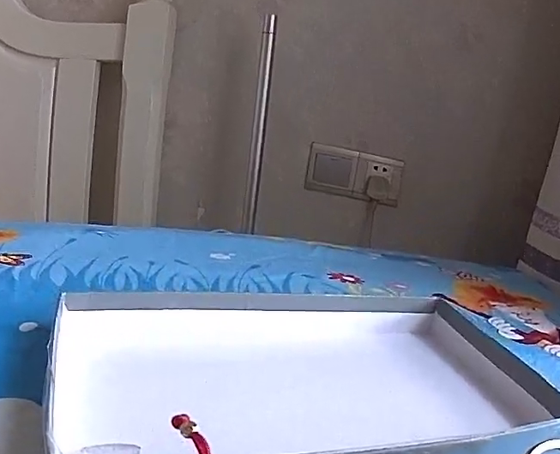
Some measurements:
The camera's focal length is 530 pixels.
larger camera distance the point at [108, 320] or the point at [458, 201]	the point at [458, 201]
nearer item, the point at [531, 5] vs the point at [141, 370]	the point at [141, 370]
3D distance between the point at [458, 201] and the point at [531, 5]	0.440 metres
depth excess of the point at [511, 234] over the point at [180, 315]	0.661 metres
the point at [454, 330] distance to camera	0.396 metres
